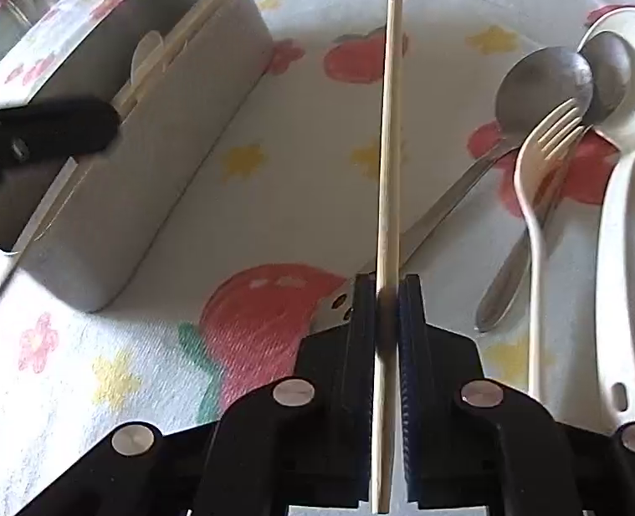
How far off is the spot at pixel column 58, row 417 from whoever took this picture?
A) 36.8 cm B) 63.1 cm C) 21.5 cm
C
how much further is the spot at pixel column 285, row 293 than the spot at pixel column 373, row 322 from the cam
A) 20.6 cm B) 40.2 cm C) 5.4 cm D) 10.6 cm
D
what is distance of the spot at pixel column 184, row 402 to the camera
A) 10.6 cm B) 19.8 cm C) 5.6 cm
B
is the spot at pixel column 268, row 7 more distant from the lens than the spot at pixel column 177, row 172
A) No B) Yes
B
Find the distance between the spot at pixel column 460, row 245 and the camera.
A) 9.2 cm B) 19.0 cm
B
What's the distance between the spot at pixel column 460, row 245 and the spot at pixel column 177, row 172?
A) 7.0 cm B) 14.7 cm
B
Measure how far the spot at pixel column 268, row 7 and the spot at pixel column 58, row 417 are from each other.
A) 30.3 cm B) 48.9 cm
A
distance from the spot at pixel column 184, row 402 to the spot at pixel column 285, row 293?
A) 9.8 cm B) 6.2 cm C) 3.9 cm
B
